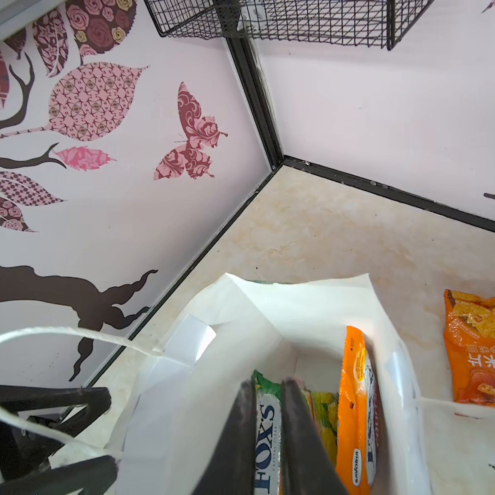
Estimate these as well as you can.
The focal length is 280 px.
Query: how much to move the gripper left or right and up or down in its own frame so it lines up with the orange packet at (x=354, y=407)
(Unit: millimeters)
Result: Go 84 millimeters right and 161 millimeters down.
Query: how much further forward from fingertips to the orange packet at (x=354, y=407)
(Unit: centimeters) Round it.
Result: Still 10 centimeters.
